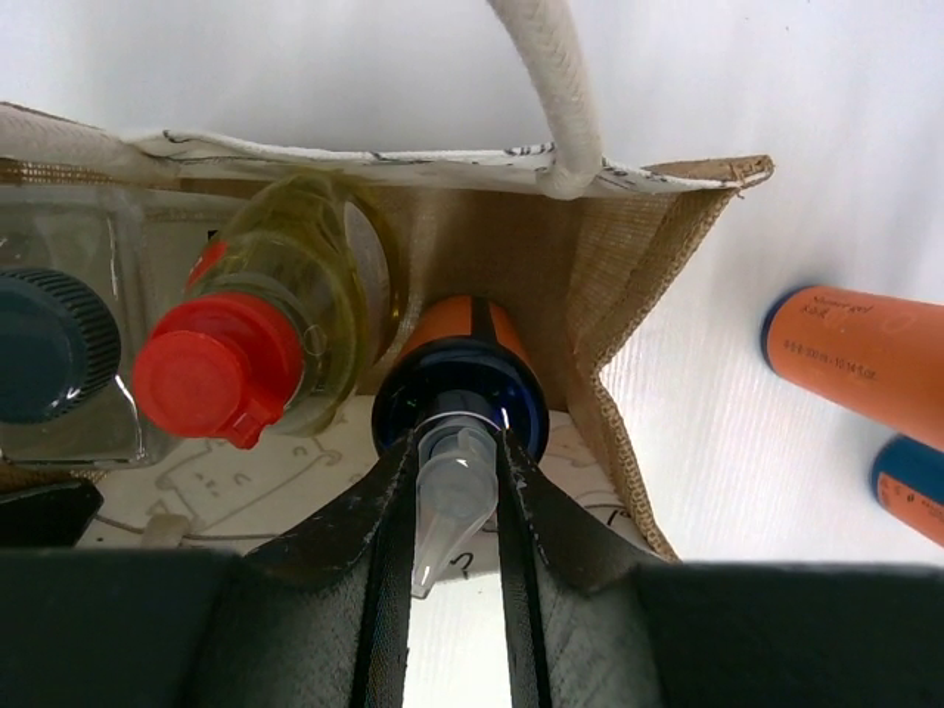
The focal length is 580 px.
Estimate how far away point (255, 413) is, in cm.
11.1
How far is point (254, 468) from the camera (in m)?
0.232
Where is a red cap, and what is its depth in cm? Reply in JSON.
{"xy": [217, 368], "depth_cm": 10.6}
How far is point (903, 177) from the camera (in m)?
0.311
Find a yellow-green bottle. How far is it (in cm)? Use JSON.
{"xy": [297, 291], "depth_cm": 14.0}
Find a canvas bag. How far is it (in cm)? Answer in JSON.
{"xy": [522, 261], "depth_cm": 30.6}
